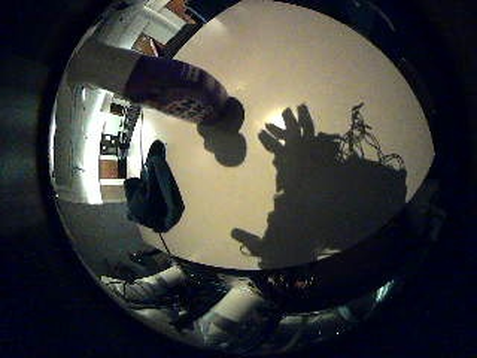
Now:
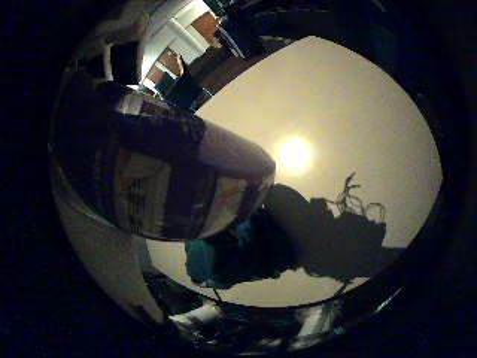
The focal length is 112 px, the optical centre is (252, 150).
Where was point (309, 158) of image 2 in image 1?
hidden
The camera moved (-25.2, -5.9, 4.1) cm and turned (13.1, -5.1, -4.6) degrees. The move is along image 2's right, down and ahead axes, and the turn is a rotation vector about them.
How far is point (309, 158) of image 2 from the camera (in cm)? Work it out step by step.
In image 1: hidden, so can't triangulate
Depth by eye: about 22.5 cm
